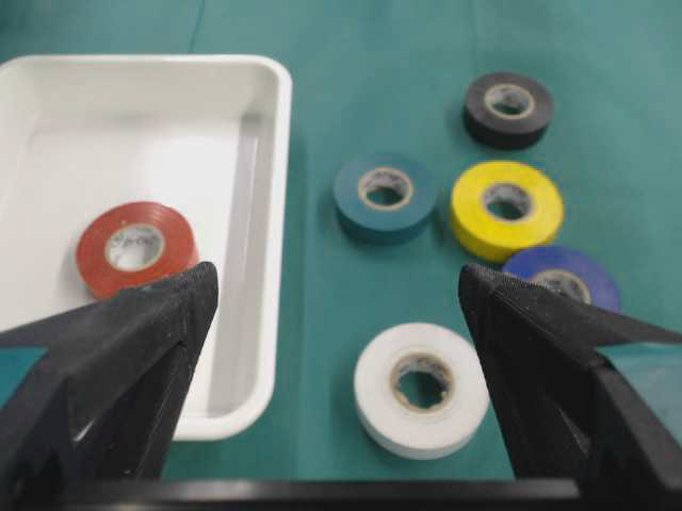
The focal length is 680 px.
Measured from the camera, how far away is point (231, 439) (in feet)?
1.274

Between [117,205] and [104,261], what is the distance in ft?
0.217

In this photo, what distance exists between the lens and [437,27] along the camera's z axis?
59.5cm

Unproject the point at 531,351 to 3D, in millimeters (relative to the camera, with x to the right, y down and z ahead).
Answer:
(36, 18, 121)

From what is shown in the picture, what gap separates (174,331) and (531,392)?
2.82 inches

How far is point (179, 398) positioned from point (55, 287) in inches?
13.33

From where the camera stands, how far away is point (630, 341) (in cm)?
10.5

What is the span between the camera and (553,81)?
1.826ft

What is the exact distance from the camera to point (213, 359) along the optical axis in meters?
0.416

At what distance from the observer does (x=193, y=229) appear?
47.1cm

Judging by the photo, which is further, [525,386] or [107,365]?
[525,386]

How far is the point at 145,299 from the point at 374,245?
344mm

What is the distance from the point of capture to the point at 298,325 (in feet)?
1.411

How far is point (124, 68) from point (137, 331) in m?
0.439

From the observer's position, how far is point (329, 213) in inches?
18.93

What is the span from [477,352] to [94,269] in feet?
1.076

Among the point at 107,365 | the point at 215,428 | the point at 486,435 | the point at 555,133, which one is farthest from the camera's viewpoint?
the point at 555,133

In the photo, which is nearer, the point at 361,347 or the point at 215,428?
the point at 215,428

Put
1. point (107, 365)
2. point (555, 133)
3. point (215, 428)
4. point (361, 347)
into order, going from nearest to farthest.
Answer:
point (107, 365), point (215, 428), point (361, 347), point (555, 133)

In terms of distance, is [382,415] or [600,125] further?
[600,125]

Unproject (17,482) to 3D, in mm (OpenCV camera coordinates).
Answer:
(-39, 29, 84)

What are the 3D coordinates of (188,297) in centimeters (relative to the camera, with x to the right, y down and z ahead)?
(-2.9, 1.0, 13.9)

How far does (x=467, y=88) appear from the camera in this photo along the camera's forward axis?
551 millimetres
